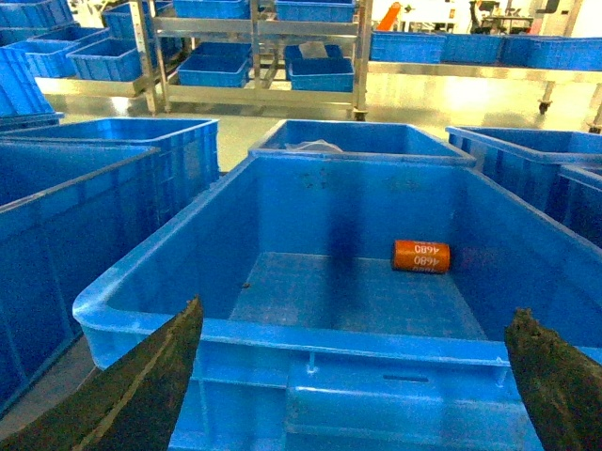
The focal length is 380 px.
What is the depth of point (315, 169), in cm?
55.1
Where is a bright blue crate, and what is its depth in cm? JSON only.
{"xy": [324, 343], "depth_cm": 16.5}
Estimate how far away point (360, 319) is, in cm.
45.7
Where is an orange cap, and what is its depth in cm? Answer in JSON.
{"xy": [412, 256], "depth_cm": 54.3}
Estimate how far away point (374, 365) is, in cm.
16.9
